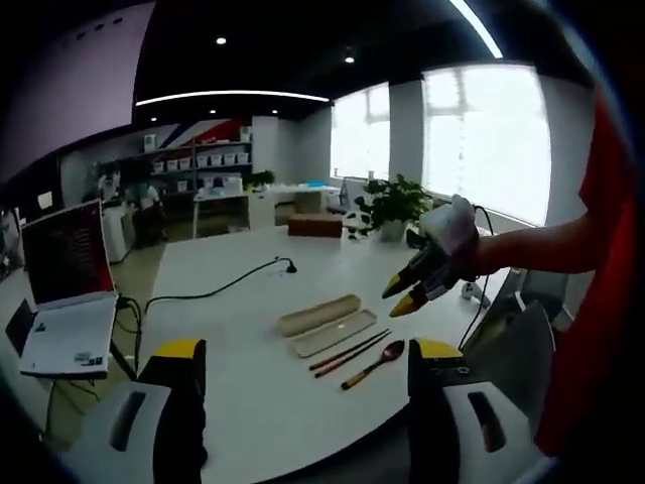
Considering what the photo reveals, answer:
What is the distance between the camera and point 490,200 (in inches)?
75.04

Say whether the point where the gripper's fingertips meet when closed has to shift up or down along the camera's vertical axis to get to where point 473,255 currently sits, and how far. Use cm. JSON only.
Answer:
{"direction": "up", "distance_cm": 3.4}

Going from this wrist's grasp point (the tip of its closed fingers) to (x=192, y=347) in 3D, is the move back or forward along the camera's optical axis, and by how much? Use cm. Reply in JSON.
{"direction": "back", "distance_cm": 3.5}

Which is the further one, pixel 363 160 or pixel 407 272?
pixel 363 160

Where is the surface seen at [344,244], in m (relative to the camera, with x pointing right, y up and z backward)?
(0.142, 0.002, -1.086)

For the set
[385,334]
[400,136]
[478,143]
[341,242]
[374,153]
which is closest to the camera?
[385,334]

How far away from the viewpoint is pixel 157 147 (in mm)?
4390

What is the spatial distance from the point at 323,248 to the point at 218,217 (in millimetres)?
4379

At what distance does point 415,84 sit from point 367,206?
110.00 inches

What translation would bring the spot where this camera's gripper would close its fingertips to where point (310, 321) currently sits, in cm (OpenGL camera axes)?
(-1.1, -14.3, -39.6)

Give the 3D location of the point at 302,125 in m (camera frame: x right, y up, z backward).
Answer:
(-0.404, 3.577, -5.693)

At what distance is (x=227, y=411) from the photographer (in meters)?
0.271

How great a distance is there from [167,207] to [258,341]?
5.933 meters

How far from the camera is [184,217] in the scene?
5.001 meters

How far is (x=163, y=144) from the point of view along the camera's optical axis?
14.756ft

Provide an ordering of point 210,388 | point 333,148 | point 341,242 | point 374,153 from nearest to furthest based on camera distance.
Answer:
1. point 210,388
2. point 341,242
3. point 374,153
4. point 333,148

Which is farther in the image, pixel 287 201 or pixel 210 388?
pixel 287 201

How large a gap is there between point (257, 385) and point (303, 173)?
617.6 centimetres

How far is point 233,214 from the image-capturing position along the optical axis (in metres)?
4.868

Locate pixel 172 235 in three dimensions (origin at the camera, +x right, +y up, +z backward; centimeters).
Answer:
(-294.7, 19.5, -367.6)

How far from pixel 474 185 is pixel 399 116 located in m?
1.600

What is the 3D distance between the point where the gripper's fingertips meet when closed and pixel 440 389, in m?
0.084

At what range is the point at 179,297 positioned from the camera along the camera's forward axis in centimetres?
58.1

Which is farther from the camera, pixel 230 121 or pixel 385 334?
pixel 230 121

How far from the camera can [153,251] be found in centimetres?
294.0

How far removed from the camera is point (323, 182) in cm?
526.0

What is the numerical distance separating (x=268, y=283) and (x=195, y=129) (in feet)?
20.644
